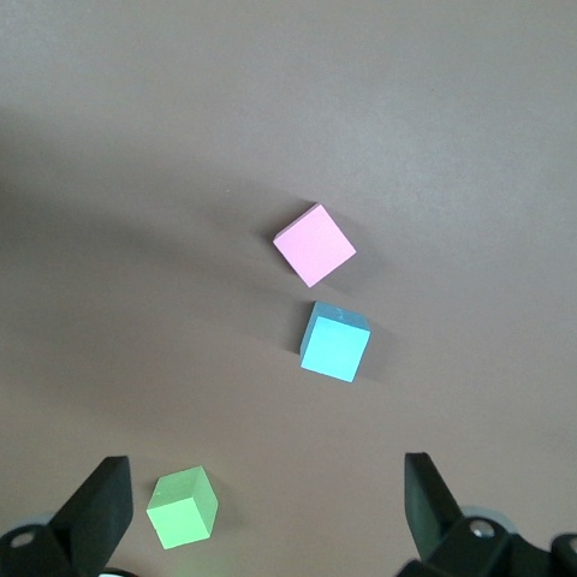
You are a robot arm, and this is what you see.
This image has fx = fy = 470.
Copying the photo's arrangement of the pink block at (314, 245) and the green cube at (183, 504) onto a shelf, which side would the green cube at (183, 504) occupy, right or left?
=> Left.
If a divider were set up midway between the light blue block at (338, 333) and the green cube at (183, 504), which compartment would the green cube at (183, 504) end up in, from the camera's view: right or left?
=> Left.
